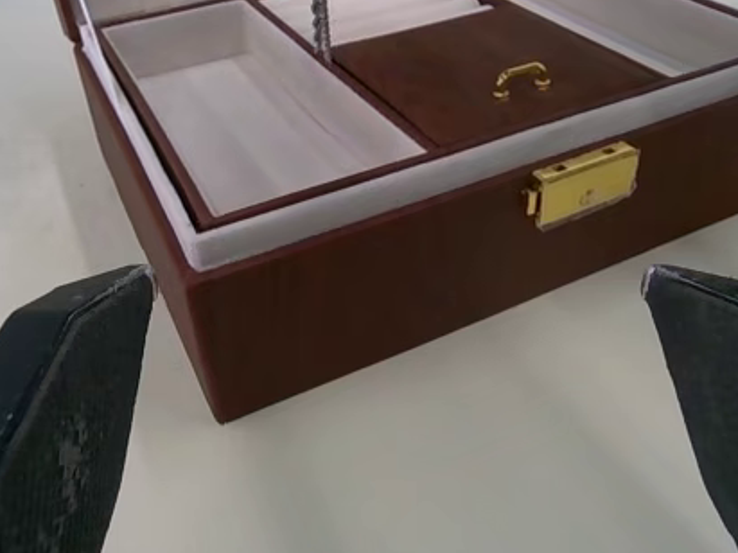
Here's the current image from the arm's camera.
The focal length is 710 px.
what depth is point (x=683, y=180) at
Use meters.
about 0.227 m
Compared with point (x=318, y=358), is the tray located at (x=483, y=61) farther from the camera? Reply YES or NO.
YES
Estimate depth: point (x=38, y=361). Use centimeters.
about 6.7 cm
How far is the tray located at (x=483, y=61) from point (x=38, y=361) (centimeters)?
about 18.7 cm
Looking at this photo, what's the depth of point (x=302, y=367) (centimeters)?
about 19.2 cm
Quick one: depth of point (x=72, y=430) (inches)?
about 2.8 in
